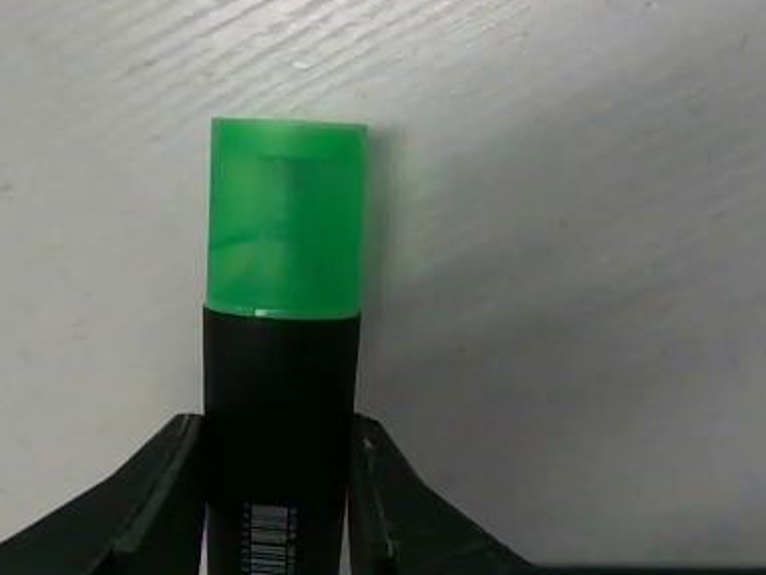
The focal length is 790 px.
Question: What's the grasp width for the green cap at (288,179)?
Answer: 1.0 inches

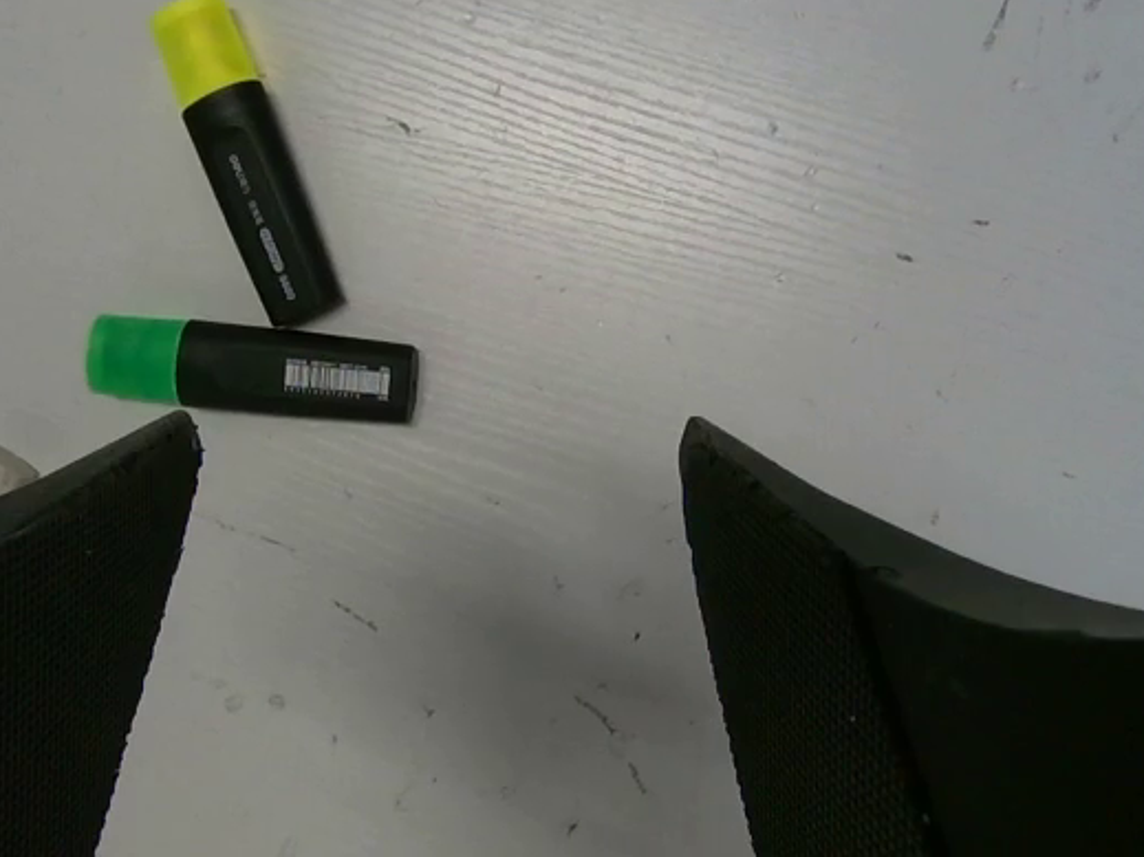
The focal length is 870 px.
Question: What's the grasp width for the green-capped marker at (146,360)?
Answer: 1.0 inches

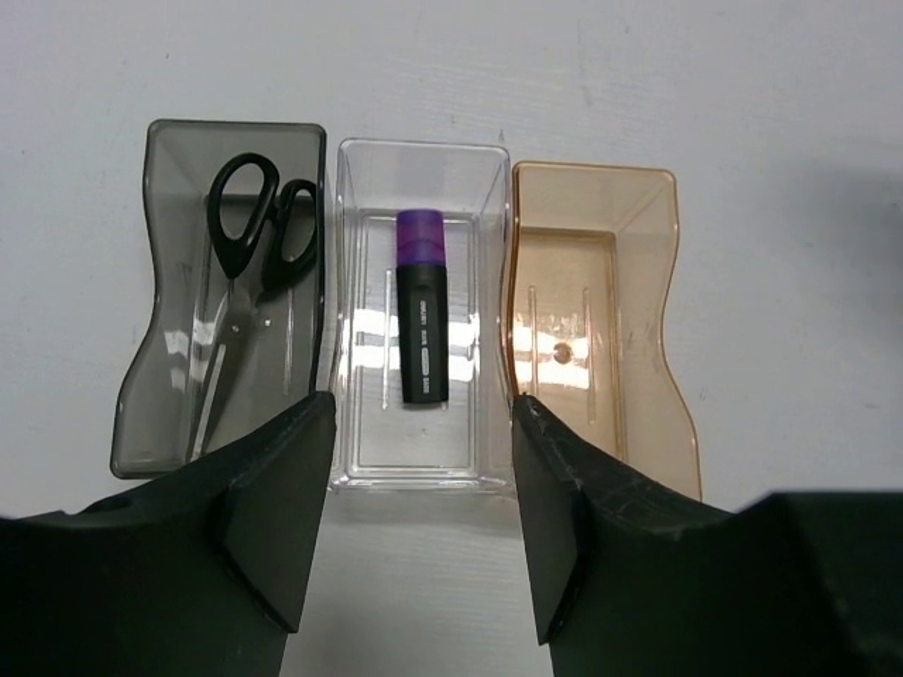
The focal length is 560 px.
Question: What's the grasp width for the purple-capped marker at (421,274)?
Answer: 1.0 inches

